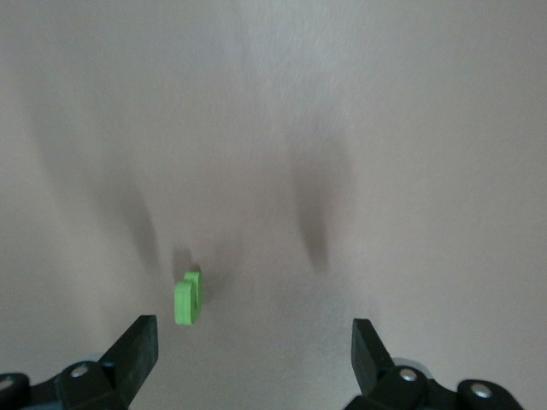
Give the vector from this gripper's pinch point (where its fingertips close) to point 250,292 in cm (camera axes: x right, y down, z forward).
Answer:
(-0.4, -1.4, 2.4)

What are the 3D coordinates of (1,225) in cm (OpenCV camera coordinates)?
(-15.2, 0.9, 18.2)

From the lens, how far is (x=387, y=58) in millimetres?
165

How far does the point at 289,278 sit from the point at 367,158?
0.257 ft

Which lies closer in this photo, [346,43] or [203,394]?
[346,43]

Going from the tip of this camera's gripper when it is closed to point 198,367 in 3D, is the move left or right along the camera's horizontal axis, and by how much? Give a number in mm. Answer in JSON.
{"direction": "left", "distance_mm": 36}

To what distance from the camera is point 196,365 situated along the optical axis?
198 millimetres

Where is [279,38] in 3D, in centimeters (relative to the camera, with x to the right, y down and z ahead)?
(0.1, -8.4, 16.3)

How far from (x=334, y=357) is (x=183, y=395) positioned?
0.096 meters

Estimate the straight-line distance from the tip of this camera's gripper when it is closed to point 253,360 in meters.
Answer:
0.043

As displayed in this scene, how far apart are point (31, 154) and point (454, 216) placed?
23.0 centimetres

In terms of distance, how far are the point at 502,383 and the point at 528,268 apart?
73 mm

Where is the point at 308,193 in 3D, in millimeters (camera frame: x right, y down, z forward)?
(17, -8, 178)

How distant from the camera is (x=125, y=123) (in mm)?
171

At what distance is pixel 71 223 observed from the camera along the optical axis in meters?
0.182

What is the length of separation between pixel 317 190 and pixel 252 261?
0.176ft

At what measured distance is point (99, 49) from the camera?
16.5 cm

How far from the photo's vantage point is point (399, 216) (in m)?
0.180

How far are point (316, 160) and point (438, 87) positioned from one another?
71mm

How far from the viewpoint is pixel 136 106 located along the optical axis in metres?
0.170

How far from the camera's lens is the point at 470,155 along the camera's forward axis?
0.173 metres

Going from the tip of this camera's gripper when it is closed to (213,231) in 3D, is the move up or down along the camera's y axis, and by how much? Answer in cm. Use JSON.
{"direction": "up", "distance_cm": 4.9}

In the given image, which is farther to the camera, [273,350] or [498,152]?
[273,350]

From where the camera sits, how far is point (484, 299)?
18.8 centimetres
